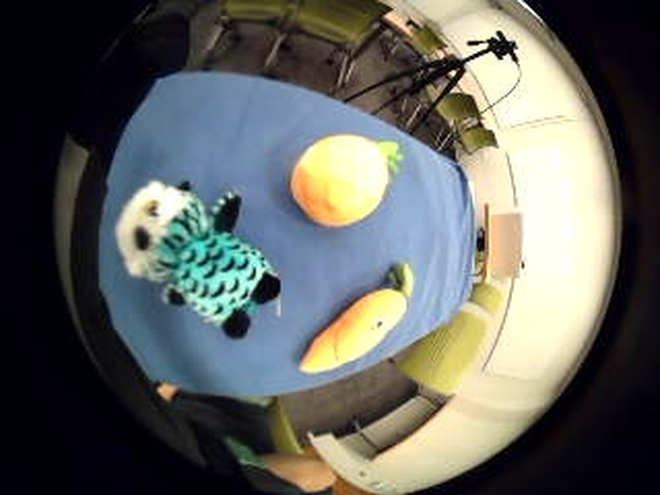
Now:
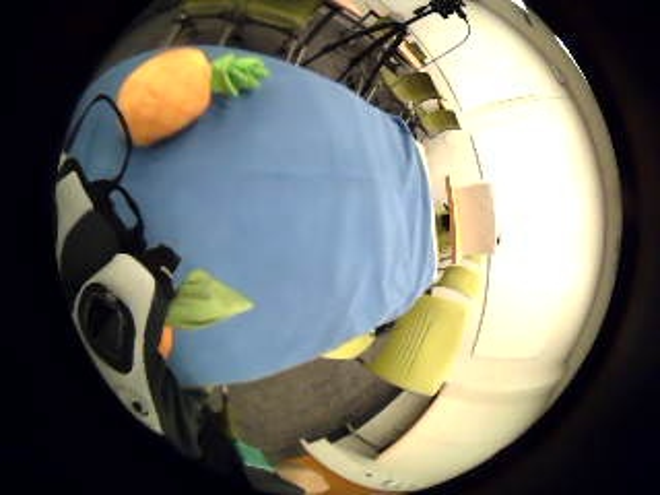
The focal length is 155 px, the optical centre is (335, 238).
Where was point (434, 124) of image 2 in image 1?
[473, 141]
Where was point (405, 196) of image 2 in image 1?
[460, 238]
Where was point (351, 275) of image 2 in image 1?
[427, 299]
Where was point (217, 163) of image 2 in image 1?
[377, 236]
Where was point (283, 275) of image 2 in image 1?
hidden
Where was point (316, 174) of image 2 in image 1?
[420, 235]
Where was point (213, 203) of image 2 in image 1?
[375, 264]
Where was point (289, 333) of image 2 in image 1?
[394, 336]
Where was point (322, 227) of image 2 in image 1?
[419, 271]
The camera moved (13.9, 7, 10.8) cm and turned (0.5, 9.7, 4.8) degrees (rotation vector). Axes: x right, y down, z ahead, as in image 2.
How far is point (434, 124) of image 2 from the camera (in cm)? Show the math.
In image 1: (473, 141)
Lens distortion: too large to triangulate
Depth by eye ≈ 138.4 cm
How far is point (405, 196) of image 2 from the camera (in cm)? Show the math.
In image 1: (460, 238)
Lens distortion: too large to triangulate
Depth by eye ≈ 33.0 cm
